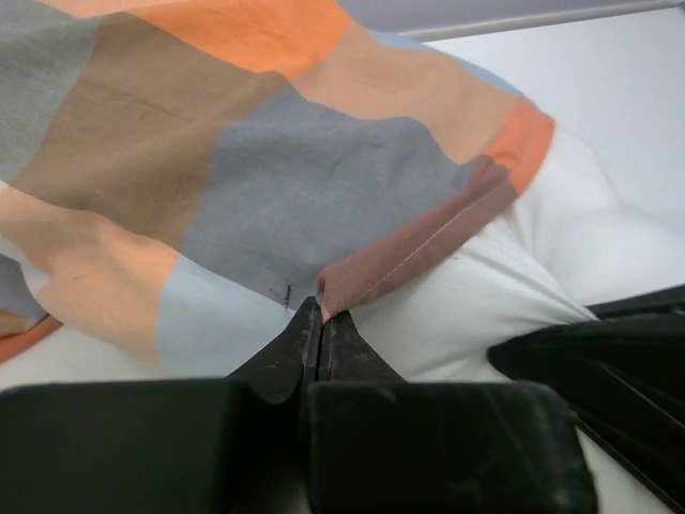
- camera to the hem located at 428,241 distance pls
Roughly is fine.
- 16 centimetres
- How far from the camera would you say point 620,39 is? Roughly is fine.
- 57 centimetres
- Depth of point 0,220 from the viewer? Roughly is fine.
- 17 centimetres
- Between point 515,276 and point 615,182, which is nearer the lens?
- Point 515,276
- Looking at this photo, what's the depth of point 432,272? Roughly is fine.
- 15 centimetres
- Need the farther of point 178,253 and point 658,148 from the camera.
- Point 658,148
